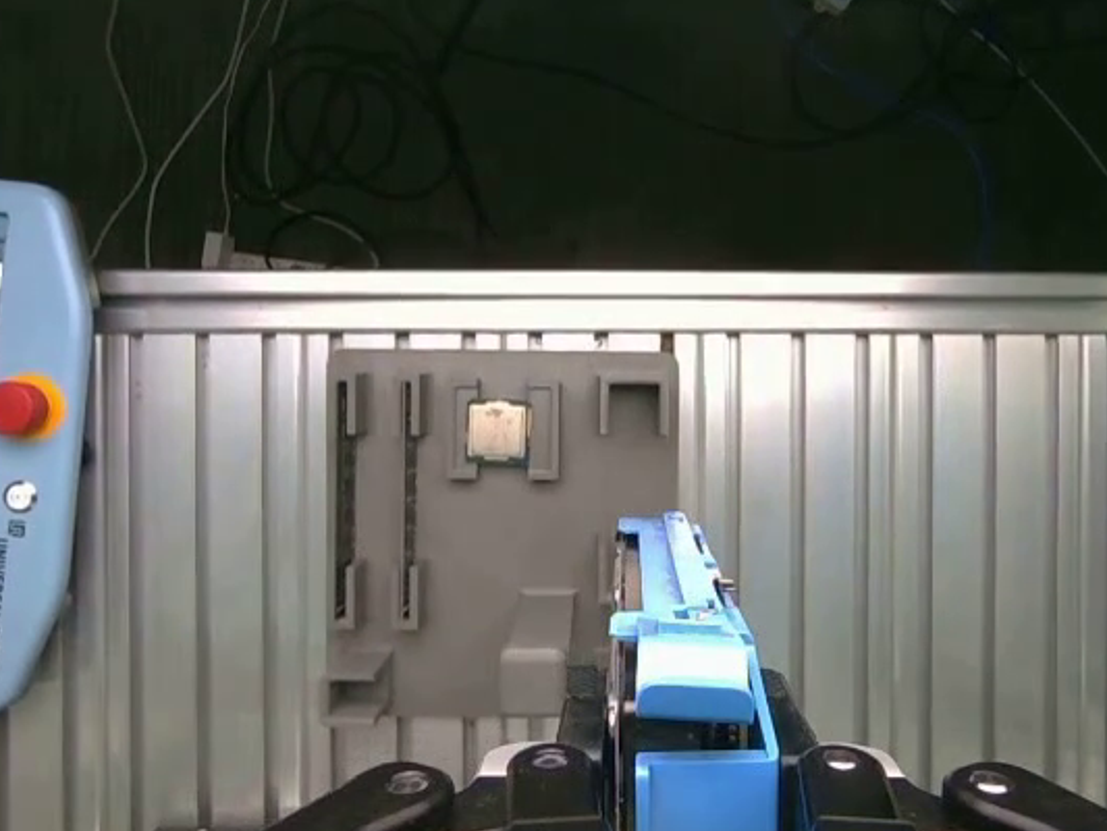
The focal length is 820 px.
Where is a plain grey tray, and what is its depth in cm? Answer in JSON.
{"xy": [499, 543], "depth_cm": 48.7}
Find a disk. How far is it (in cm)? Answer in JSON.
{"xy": [680, 636], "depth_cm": 13.2}
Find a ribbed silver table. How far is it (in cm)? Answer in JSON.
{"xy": [966, 503], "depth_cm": 50.8}
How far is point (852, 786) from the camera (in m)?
0.105
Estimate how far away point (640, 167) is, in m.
1.343
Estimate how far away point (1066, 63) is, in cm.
136.7
